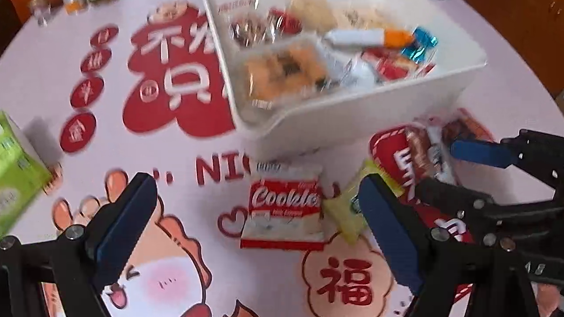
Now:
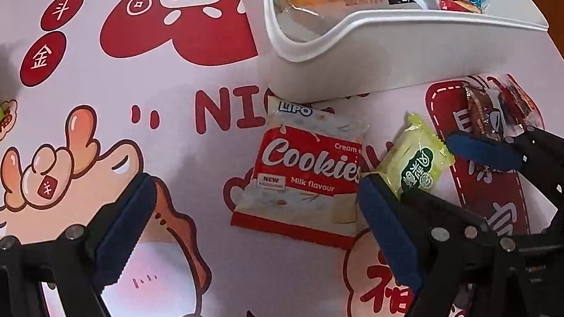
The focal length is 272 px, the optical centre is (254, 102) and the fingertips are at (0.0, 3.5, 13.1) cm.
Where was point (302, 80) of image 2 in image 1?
[263, 148]
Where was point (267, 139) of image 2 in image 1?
[253, 188]
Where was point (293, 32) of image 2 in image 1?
[253, 118]
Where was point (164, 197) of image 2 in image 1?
[179, 228]
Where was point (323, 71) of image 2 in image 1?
[274, 143]
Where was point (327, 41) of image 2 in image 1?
[270, 126]
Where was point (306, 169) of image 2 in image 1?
[281, 204]
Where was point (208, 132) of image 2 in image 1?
[206, 184]
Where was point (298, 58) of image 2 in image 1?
[253, 138]
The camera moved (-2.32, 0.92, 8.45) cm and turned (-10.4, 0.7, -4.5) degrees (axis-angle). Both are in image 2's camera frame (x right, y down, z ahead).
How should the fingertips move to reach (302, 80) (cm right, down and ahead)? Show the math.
Same point in image 1: (263, 148)
Lens distortion: small
Corrected for the turn = (263, 148) rotated by (10.4, -0.7, 4.5) degrees = (258, 99)
Parallax in x = 258 - 302 = -44 px
Pixels from centre = 258 - 254 = 4 px
Depth = (focal length × move right - pixels from centre × move ahead) / parallax = (272 × (-2.32) - 4 × 8.45) / (-44) = (-631.04 - 33.8) / (-44) = -664.84 / (-44) = 15.1 cm
Right of the camera = (x - centre x) × depth / focal length = (302 - 254) × 15.1 / 272 = 2.7 cm
Down from the camera = (y - centre y) × depth / focal length = (80 - 102) × 15.1 / 272 = -1.2 cm
Offset = (right, down, depth) - fingertips = (2.7, -1.2, 15.1) - (0.0, 3.5, 13.1) = (2.7, -4.7, 2.0) cm
Between the fingers? no
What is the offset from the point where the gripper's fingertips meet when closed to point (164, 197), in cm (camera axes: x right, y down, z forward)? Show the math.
Same point in image 1: (179, 228)
Lens distortion: too large to triangulate
Estimated depth ≈ 14.4 cm
Right of the camera ≈ -5.2 cm
Down from the camera ≈ 5.5 cm
Offset = (right, down, depth) - fingertips = (-5.2, 5.5, 14.4) - (0.0, 3.5, 13.1) = (-5.2, 2.0, 1.3) cm
Between the fingers? no
